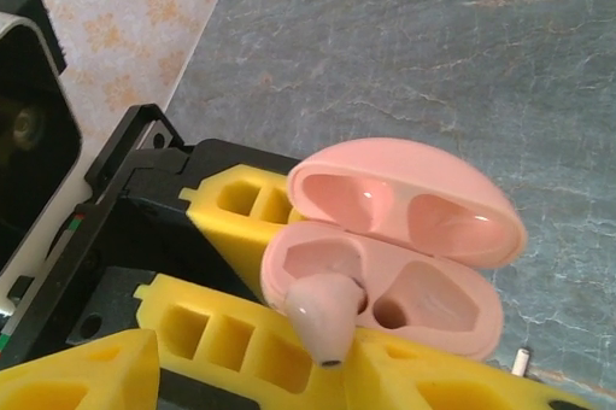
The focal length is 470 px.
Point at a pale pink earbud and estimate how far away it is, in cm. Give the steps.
Pixel: (323, 302)
Edge pixels: (307, 350), (334, 273)
Size in the image = sqrt((334 - 307)^2 + (350 - 273)^2) = 82 px
Actual size ≈ 1.5 cm
Depth = focal length * actual size / size in the image = 470 * 1.5 / 82 = 8.6 cm
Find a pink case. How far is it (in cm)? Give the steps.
Pixel: (402, 215)
Edge pixels: (306, 216), (502, 264)
Size in the image = sqrt((502 - 306)^2 + (264 - 216)^2) = 202 px
Actual size ≈ 4.1 cm
Depth = focal length * actual size / size in the image = 470 * 4.1 / 202 = 9.5 cm
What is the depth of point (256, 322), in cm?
10.2
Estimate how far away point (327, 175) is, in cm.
10.1
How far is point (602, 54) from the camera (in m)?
0.292
